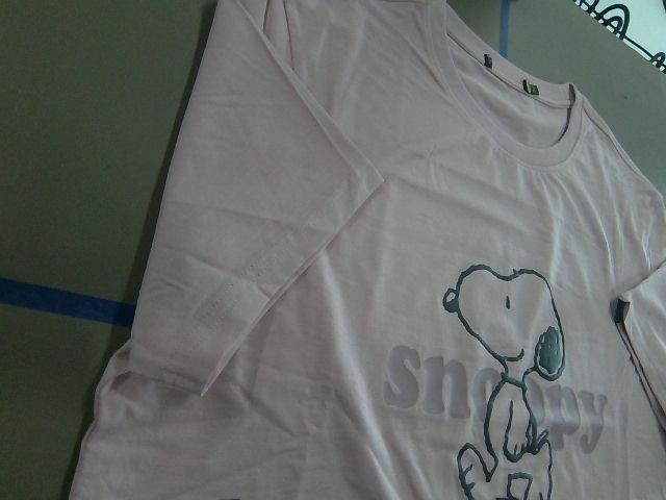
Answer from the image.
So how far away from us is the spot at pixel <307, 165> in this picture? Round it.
11 in

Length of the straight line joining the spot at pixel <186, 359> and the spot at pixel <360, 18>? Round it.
10 in

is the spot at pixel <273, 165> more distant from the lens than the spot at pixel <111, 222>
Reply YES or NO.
YES

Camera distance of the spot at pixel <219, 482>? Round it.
9 in

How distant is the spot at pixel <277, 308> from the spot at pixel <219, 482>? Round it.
3 in

